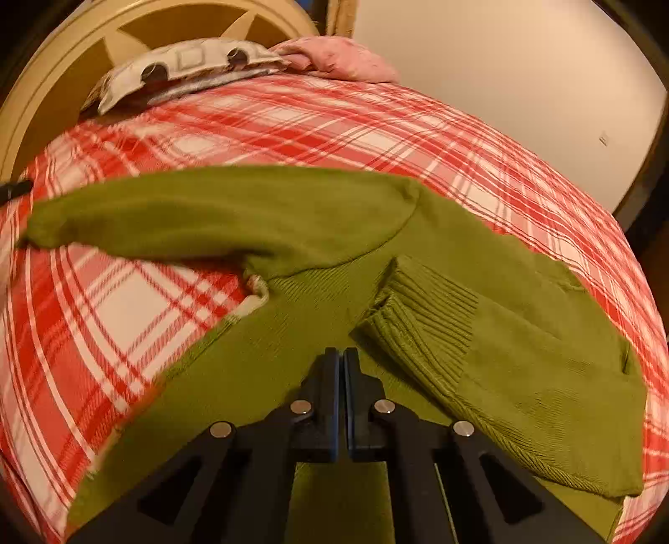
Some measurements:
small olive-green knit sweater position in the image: 418,259
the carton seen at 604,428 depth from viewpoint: not in view
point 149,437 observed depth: 75 millimeters
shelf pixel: no shelf in this image
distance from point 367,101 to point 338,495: 666 millimeters
